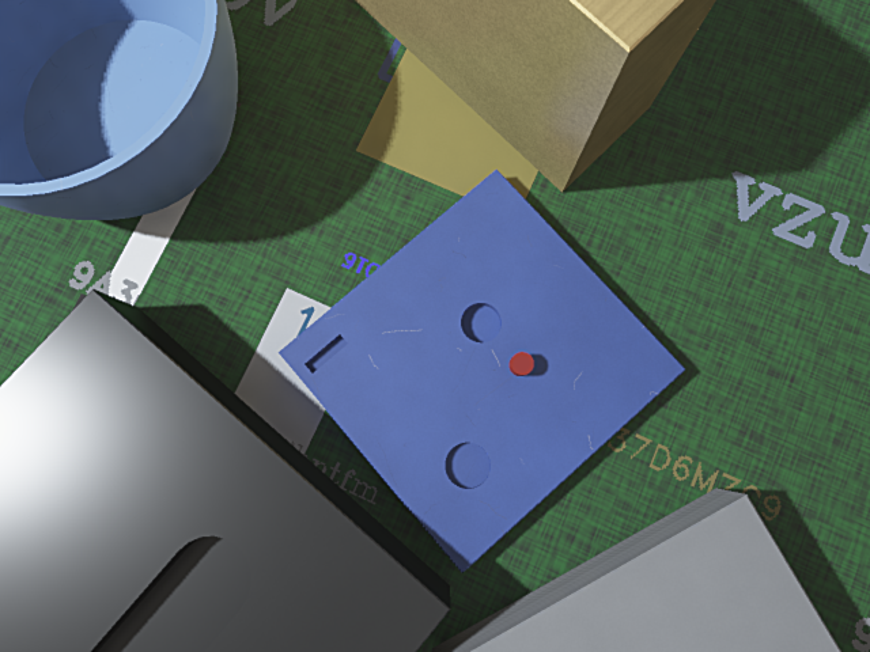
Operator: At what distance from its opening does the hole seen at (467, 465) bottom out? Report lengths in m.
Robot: 0.004
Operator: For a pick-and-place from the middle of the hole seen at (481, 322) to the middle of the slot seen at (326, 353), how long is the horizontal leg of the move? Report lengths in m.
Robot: 0.070
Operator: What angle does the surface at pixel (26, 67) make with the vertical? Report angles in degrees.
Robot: 23
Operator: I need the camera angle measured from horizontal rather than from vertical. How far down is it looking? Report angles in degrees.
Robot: 80
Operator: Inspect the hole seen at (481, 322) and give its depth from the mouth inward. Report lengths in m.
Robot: 0.006
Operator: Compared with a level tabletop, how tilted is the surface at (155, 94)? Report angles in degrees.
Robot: 0
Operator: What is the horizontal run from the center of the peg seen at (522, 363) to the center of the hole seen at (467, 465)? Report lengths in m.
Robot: 0.049
